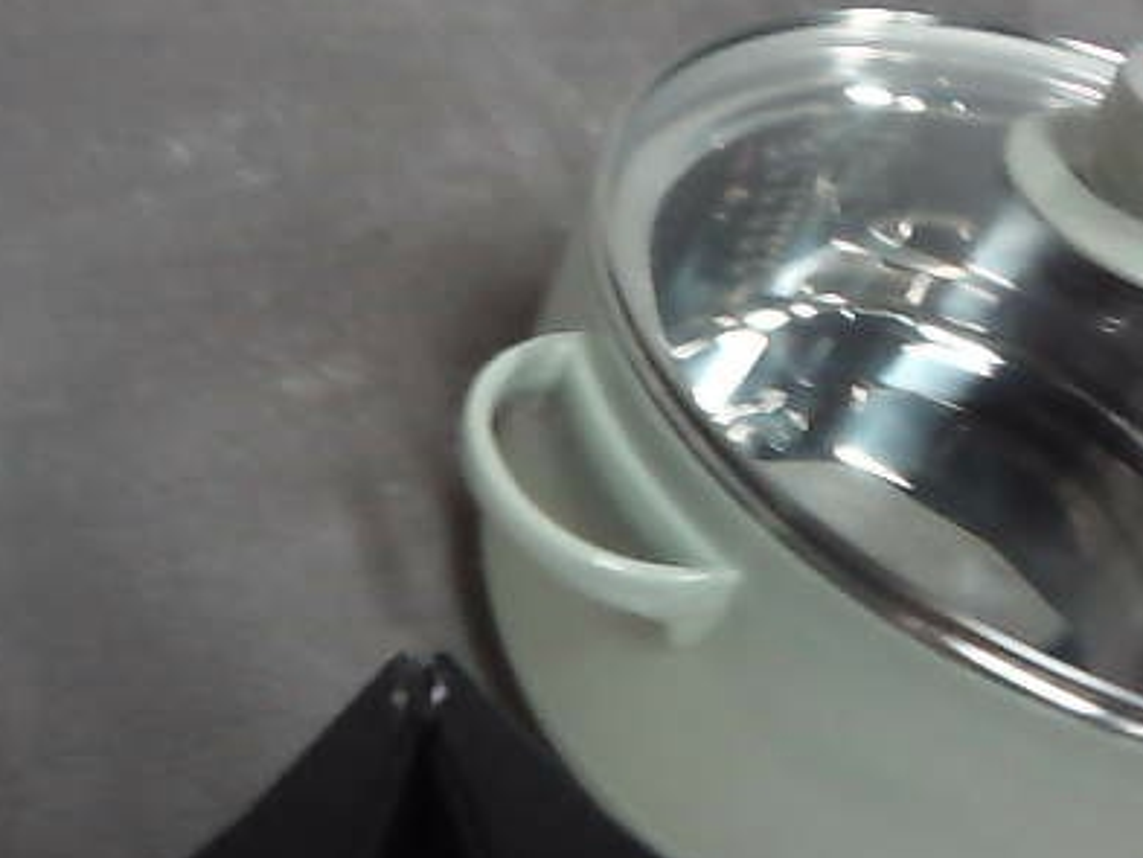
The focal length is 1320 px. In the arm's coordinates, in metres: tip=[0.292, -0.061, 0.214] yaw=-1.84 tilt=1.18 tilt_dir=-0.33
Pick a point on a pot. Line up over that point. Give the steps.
Pot: pixel (900, 458)
Where the gripper would land: below the picture
Offset right in the picture ≈ 0.182 m
Offset up in the picture ≈ 0.229 m
Picture right, in the arm's axes = (cos(yaw), sin(yaw)) = (cos(-1.84), sin(-1.84)) = (-0.266, -0.964)
Picture up, in the arm's axes = (-sin(yaw), cos(yaw)) = (0.964, -0.266)
Move = offset right · picture right + offset up · picture up = 0.182 · (-0.266, -0.964) + 0.229 · (0.964, -0.266) = (0.172, -0.236) m
Target = tip + move = (0.292, -0.061) + (0.172, -0.236) = (0.464, -0.297) m
Length of the move = √(0.172² + (-0.236)²) = 0.292 m
Lined up before the move (within 0.02 m)? 0.292 ≥ 0.02, so no
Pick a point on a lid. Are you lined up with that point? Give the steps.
Lid: pixel (969, 292)
Where the gripper would land: below the picture
Offset right in the picture ≈ 0.183 m
Offset up in the picture ≈ 0.240 m
Picture right, in the arm's axes = (cos(yaw), sin(yaw)) = (cos(-1.84), sin(-1.84)) = (-0.266, -0.964)
Picture up, in the arm's axes = (-sin(yaw), cos(yaw)) = (0.964, -0.266)
Move = offset right · picture right + offset up · picture up = 0.183 · (-0.266, -0.964) + 0.240 · (0.964, -0.266) = (0.183, -0.240) m
Target = tip + move = (0.292, -0.061) + (0.183, -0.240) = (0.475, -0.301) m
Length of the move = √(0.183² + (-0.240)²) = 0.302 m
Lined up (within 0.02 m)? 0.302 ≥ 0.02, so no
